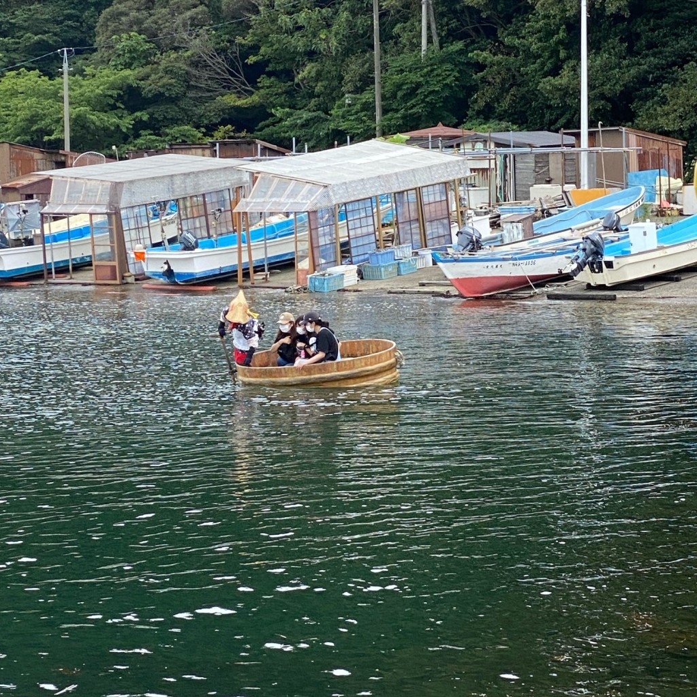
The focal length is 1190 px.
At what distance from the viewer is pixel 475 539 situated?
1390 centimetres

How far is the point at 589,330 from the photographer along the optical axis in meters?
28.6

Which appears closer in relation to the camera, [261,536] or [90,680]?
[90,680]

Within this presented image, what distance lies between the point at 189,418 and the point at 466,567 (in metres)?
8.81

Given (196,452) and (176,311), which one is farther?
(176,311)

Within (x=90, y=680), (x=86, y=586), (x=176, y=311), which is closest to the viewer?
(x=90, y=680)

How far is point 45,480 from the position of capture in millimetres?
16920

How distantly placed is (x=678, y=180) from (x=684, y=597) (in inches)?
1769

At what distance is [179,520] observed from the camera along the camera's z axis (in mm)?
14983

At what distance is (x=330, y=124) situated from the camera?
7188cm

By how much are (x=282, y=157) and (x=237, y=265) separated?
542cm

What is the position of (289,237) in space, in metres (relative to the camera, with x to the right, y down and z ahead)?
(-2.27, -4.30, 46.16)

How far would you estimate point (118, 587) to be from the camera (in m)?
12.7

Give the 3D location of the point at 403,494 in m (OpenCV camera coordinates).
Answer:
(0.73, 1.92, 15.71)

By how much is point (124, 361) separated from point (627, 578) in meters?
16.7

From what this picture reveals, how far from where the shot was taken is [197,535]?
1434cm

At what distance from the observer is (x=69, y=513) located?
15358 millimetres

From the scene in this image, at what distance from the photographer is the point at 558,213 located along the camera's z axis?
4644cm

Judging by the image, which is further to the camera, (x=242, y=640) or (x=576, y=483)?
(x=576, y=483)

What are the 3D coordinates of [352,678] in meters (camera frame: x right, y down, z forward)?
(0.04, 2.90, 10.46)

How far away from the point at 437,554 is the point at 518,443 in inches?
197

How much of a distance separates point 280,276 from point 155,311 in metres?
8.88

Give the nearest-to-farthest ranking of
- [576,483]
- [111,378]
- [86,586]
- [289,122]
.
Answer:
[86,586] < [576,483] < [111,378] < [289,122]
